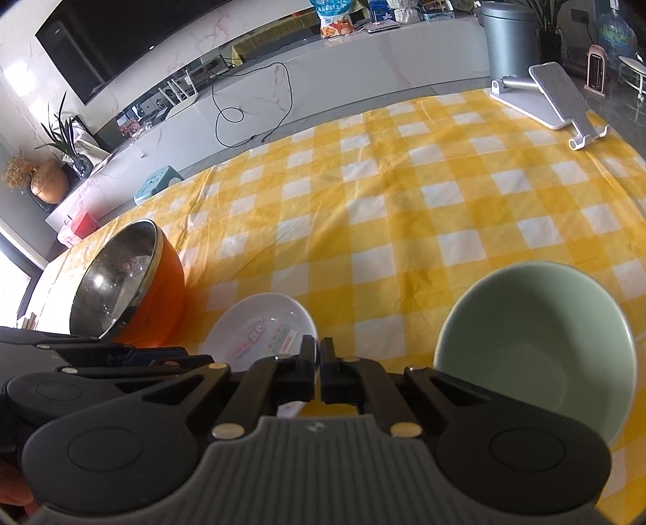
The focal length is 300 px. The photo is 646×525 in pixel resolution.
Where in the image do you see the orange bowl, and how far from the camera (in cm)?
(120, 282), 23.3 cm

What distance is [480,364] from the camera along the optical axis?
117 mm

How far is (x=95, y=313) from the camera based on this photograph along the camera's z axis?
214 millimetres

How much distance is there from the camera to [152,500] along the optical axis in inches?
1.29

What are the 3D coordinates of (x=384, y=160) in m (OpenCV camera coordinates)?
(0.060, -0.100, 0.255)

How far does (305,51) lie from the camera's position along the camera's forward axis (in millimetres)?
1013

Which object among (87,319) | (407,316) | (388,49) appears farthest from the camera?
(388,49)

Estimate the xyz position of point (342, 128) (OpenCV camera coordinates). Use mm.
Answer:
(29, -163, 316)

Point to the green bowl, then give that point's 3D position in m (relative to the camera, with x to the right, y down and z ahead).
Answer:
(537,347), at (0.107, 0.037, 0.116)

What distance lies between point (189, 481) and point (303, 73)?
4.330 feet

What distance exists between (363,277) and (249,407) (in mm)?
141

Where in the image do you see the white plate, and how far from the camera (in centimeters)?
[262,335], 17.5 centimeters

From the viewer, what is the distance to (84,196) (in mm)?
1480

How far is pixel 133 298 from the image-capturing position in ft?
0.559

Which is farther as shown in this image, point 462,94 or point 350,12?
point 350,12

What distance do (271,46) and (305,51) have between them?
28.1 centimetres

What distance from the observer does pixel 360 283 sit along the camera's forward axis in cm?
19.4

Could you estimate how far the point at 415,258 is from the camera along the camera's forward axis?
188 millimetres

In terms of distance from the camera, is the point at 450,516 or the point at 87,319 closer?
the point at 450,516

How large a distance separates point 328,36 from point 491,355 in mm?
1430
